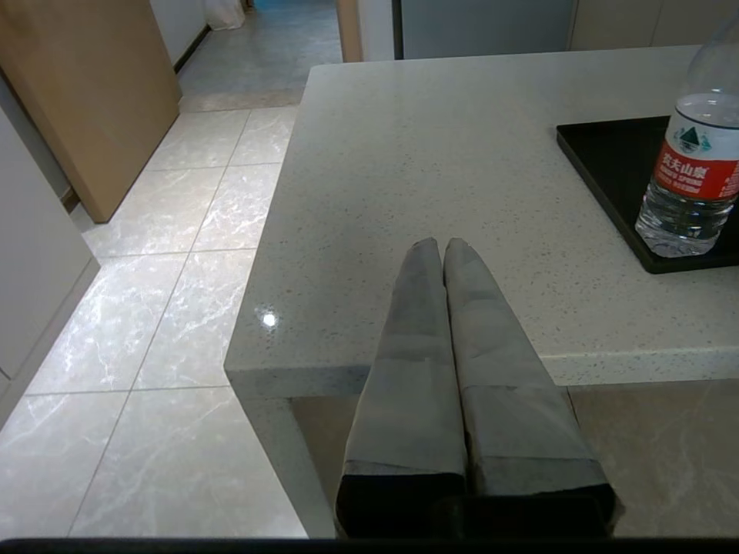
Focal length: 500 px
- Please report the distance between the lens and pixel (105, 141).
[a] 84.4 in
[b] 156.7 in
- [a]
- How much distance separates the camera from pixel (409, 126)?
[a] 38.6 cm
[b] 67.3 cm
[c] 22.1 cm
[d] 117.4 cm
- [b]
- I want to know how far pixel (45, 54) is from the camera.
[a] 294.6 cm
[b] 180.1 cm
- [b]
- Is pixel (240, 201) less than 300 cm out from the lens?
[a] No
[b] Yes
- [b]
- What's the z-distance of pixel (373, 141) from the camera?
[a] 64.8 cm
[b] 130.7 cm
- [a]
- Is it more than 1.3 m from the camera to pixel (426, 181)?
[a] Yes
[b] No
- [b]
